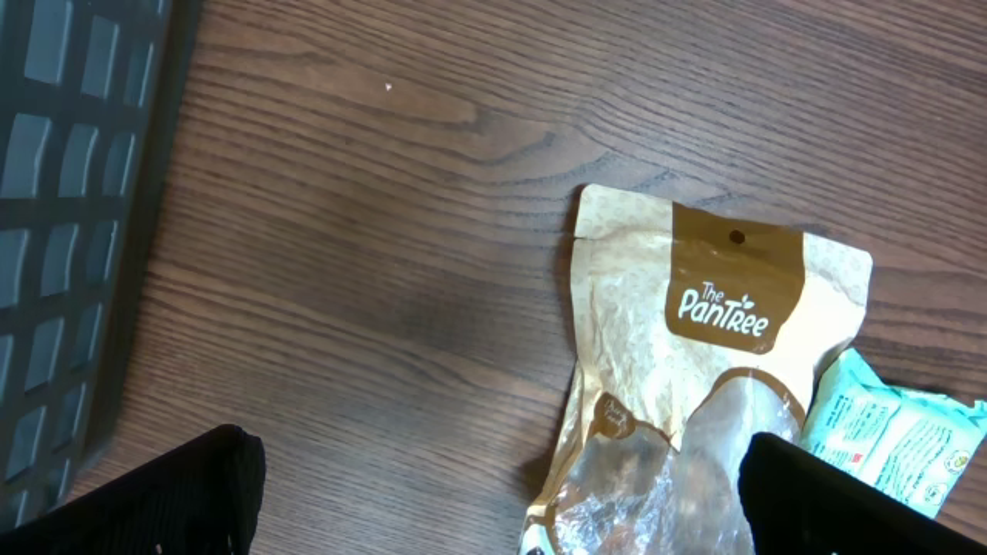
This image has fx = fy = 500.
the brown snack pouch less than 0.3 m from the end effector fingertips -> Yes
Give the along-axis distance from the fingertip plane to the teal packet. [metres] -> 0.113 m forward.
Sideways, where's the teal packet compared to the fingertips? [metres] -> Around 0.195 m to the right.
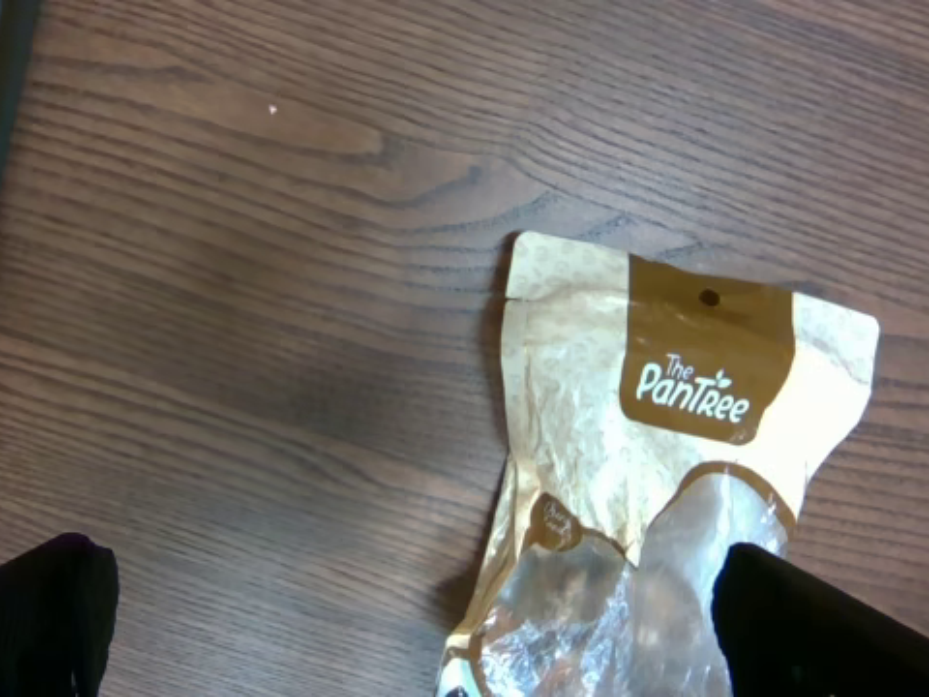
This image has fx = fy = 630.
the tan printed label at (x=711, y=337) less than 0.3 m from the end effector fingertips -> Yes
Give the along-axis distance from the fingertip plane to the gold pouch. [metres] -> 0.130 m forward.
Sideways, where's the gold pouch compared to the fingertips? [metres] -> Around 0.101 m to the right.
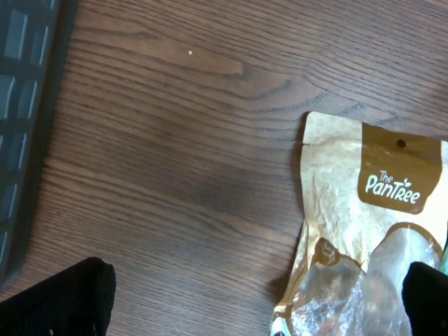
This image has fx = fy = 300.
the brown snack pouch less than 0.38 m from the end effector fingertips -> Yes
